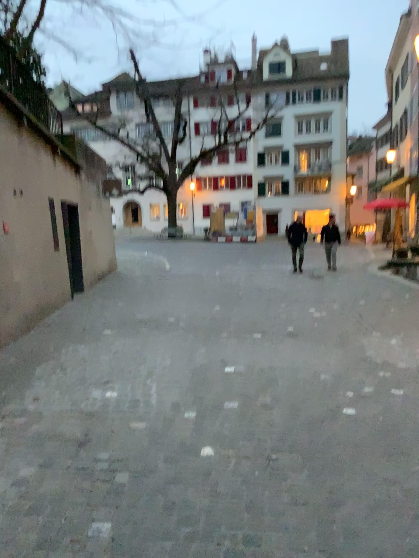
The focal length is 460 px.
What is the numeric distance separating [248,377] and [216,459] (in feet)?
4.80

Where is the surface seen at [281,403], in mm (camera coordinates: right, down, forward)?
(550, 984, 3496)

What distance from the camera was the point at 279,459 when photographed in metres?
2.66

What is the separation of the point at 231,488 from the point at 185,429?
2.38 ft

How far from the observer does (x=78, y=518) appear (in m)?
2.14

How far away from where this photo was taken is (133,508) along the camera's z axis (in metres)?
2.22

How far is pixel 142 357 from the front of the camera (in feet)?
15.3

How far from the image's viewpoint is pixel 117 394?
12.0ft

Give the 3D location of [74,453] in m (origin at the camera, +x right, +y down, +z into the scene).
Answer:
(-0.79, 1.06, 2.73)

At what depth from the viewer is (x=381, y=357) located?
14.9 feet

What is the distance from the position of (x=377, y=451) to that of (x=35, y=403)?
243 cm

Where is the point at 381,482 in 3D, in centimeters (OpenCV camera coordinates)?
(91, 110, 243)

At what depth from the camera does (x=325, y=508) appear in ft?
7.29

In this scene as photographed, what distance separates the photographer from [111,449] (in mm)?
2783

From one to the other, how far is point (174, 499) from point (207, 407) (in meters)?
1.14

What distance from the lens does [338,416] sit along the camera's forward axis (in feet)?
10.6
